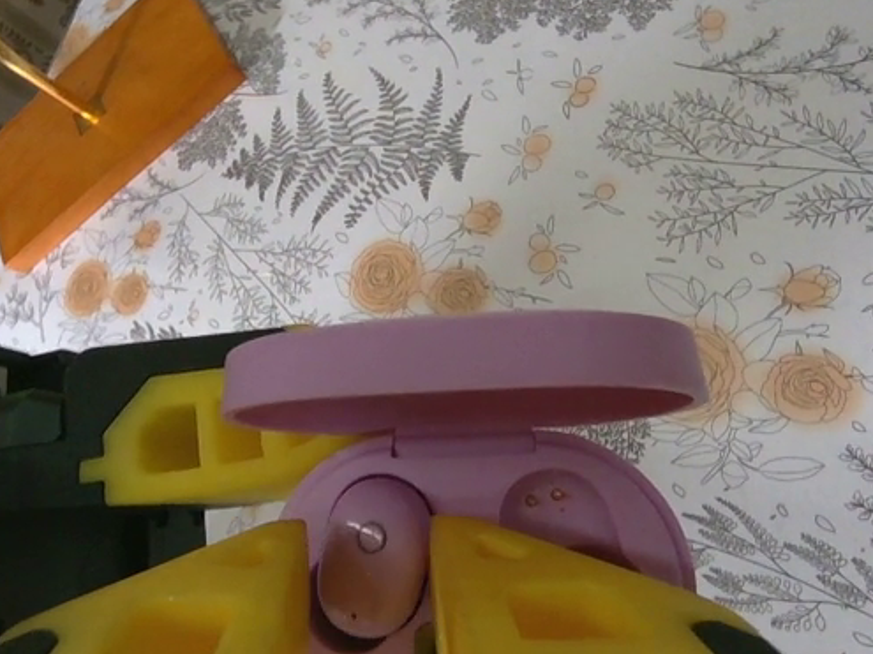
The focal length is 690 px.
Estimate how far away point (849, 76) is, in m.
0.283
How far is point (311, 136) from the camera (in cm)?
40.5
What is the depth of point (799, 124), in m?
0.286
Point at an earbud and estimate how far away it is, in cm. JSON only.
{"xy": [376, 550], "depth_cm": 9.5}
